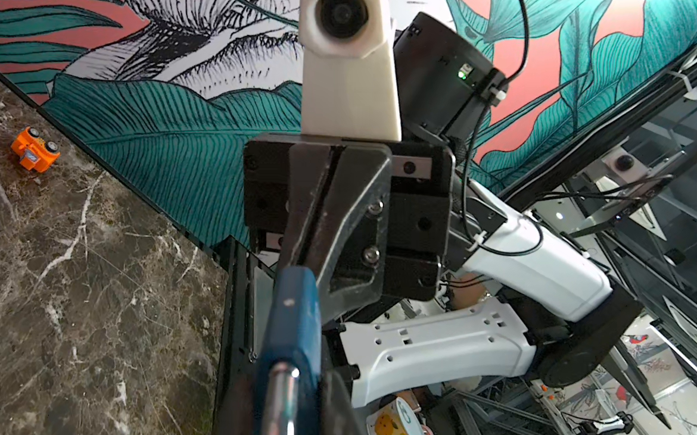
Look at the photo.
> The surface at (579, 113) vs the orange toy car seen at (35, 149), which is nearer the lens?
the orange toy car seen at (35, 149)
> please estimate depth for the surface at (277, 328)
9.4 centimetres
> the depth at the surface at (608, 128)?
72.3 centimetres
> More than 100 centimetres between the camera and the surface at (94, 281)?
no
